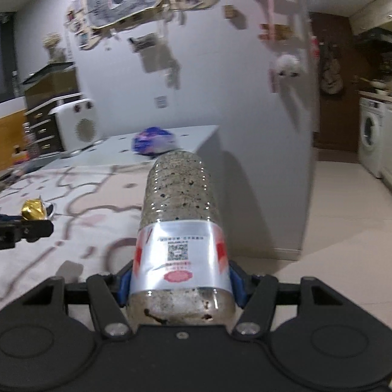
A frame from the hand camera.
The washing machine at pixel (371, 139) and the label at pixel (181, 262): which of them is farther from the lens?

the washing machine

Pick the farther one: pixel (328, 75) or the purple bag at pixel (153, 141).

pixel (328, 75)

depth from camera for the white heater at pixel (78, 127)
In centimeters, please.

roughly 84.8 centimetres

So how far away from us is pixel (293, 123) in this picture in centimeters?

roughly 85.3 centimetres

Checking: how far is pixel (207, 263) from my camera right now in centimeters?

roughly 10.3 centimetres

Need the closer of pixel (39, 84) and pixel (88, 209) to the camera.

pixel (88, 209)

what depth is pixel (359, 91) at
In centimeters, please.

roughly 205.9 centimetres

